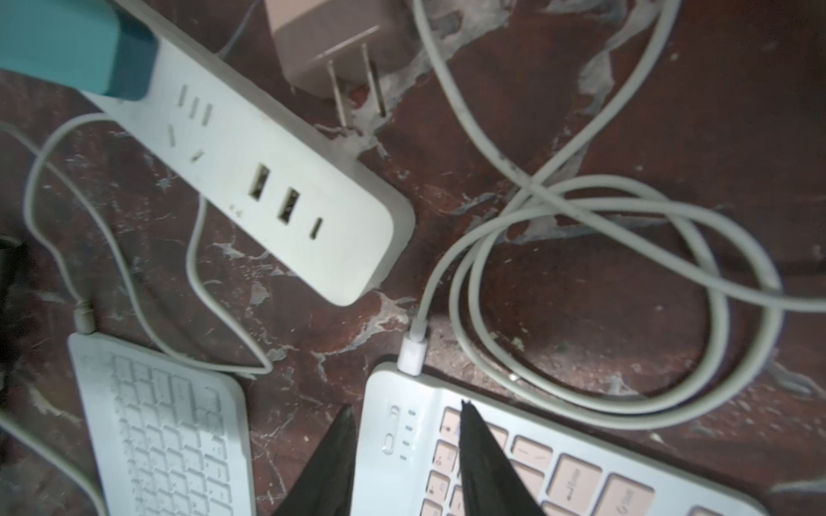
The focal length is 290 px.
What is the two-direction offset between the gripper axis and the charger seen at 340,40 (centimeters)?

Shift 2.0 cm to the left and 10.2 cm up.

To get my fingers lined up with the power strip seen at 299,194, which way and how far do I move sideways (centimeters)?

From here, 3.8 cm to the left.

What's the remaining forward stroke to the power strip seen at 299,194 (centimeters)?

3.6 cm or so.

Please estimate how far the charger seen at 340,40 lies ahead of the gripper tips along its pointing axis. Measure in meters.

0.039 m.

